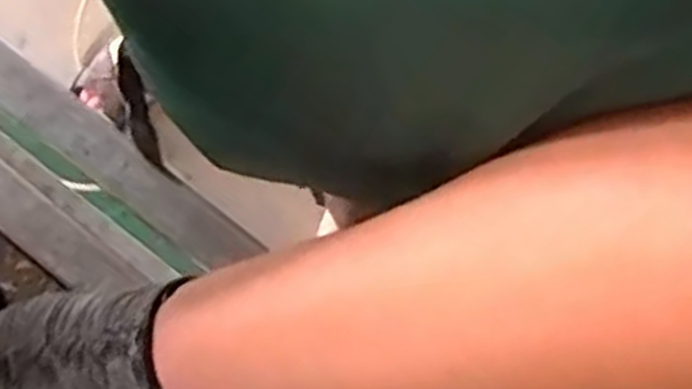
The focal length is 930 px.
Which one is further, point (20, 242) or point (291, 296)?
point (20, 242)

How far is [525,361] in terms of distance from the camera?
270mm

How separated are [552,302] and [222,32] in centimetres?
13.8

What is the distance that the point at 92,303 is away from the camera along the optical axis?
0.36 metres

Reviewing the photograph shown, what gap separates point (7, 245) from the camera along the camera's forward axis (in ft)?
1.88

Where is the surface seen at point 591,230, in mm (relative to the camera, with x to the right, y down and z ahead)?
(63, 9, 255)

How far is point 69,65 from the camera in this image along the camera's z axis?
1360 millimetres

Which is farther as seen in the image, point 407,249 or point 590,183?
point 407,249

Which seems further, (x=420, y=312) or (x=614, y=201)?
(x=420, y=312)

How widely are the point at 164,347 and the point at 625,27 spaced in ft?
0.61

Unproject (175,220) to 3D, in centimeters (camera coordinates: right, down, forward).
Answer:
(-10.8, 1.6, 58.5)

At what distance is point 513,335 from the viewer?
0.884 feet

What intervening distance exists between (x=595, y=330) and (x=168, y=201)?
373mm

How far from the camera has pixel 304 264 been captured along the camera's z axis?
0.33 m

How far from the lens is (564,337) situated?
26.2 cm

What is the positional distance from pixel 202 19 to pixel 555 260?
14.1 centimetres

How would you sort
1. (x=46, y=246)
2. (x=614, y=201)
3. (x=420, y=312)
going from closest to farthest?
(x=614, y=201), (x=420, y=312), (x=46, y=246)

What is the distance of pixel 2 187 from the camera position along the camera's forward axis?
0.58 meters

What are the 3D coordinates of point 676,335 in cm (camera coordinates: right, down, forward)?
(8.1, 3.5, 24.9)

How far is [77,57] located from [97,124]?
0.83 metres

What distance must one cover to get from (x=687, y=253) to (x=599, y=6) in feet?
0.21

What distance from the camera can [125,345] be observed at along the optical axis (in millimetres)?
338

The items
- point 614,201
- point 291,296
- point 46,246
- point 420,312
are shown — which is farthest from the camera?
point 46,246
